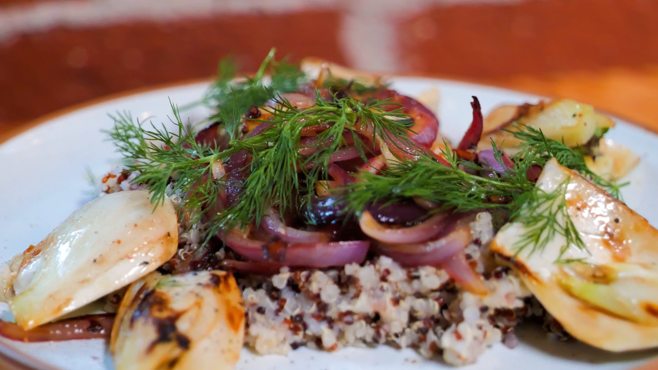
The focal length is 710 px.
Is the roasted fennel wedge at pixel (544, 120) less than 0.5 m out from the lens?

Yes.

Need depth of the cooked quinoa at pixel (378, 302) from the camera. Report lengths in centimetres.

18.2

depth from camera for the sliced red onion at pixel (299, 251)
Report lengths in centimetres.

18.3

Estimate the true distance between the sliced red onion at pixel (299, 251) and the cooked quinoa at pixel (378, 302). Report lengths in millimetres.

24

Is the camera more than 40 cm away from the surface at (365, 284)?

No.

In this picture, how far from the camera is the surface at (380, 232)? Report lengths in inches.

7.2

